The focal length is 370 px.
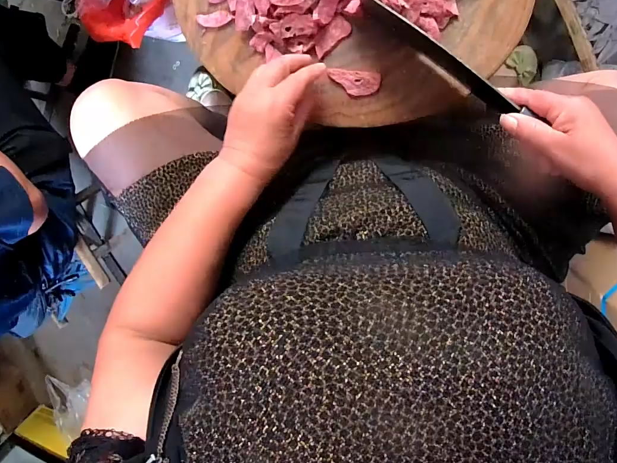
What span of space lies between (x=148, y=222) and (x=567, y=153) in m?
0.417

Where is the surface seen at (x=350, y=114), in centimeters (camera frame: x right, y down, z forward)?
(4.7, -13.3, 40.1)

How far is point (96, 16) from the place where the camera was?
1.676ft

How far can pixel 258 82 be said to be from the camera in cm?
33.0

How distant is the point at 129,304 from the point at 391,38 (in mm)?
391

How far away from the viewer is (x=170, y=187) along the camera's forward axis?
1.233 feet

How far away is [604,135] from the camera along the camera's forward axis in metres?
0.213

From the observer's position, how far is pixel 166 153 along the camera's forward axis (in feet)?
1.262

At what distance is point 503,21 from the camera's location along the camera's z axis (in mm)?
332

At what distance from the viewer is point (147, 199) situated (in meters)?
0.373

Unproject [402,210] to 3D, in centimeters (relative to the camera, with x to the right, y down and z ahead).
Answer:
(8.1, -1.7, 30.7)

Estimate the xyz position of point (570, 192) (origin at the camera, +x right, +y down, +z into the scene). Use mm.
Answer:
(292, -35, 333)

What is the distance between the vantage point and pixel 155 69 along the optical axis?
0.791m

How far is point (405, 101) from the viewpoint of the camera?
38.5cm
